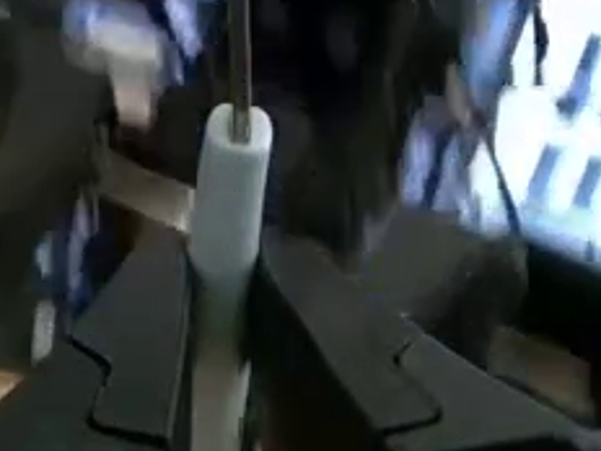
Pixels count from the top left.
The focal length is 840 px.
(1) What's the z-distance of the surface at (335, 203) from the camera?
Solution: Approximately 7.6 inches
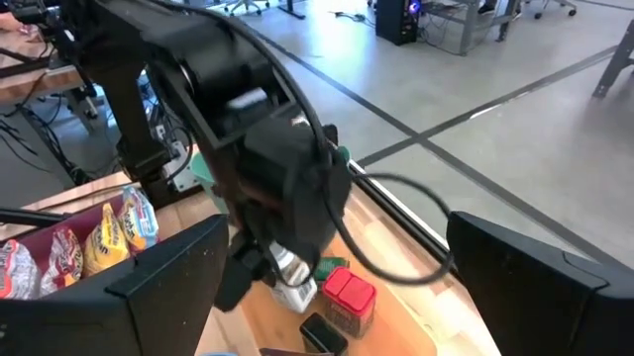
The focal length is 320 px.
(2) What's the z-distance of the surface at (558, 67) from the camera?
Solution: Approximately 110.4 inches
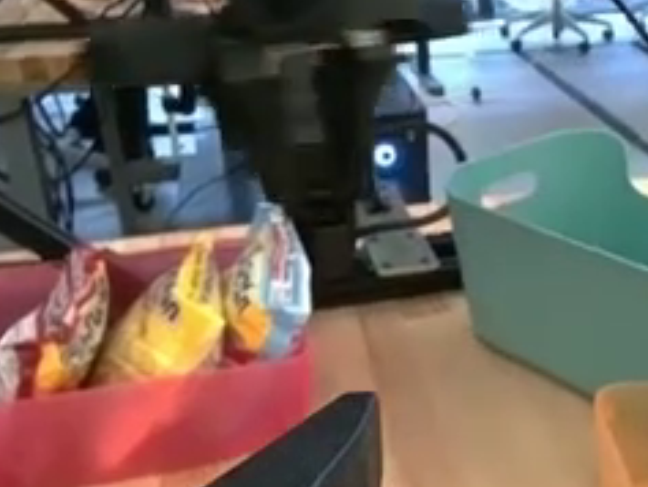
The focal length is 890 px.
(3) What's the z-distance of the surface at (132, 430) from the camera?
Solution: Approximately 20.8 inches
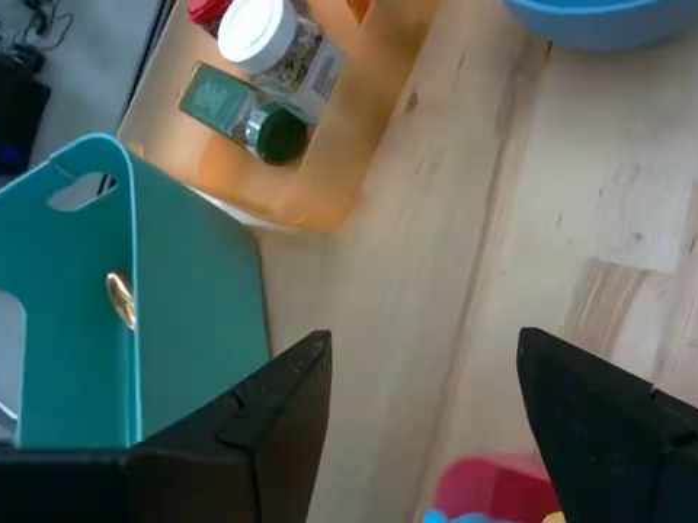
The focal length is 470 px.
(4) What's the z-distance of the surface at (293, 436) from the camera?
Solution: Approximately 3.0 inches
